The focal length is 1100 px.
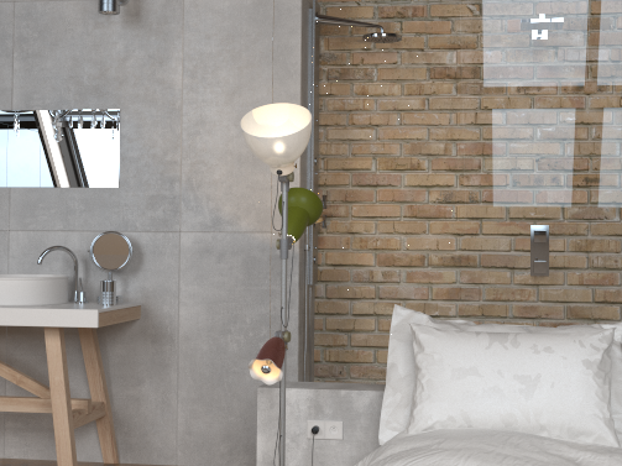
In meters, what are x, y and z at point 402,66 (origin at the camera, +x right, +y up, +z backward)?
(0.37, 0.68, -4.42)

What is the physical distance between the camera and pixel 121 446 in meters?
5.29

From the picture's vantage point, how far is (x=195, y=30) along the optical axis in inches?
206

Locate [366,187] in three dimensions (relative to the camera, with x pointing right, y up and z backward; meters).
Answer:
(0.23, 0.19, -4.45)

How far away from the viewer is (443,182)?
4.39 m

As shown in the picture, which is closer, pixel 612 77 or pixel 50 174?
pixel 612 77

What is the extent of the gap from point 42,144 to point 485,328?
248 cm

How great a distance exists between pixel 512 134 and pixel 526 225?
369 mm

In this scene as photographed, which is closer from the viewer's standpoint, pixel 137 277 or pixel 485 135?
pixel 485 135

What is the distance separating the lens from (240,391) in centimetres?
519

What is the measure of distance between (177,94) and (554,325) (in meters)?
2.12

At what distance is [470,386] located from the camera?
3.76 metres

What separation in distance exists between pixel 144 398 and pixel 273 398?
1178 millimetres

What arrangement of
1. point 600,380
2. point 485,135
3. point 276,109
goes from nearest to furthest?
point 600,380 → point 276,109 → point 485,135

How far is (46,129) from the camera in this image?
5363mm

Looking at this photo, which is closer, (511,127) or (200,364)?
(511,127)

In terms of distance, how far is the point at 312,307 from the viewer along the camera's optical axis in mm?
4486

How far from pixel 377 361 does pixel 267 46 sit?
165 centimetres

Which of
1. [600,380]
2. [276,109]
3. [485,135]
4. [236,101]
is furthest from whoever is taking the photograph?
[236,101]

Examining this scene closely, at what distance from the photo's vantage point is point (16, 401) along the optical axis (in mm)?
5090

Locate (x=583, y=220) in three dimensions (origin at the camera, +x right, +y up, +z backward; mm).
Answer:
(1071, 49, -4294)

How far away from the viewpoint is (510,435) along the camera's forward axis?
3.59 m

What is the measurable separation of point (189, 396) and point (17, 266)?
1.06m
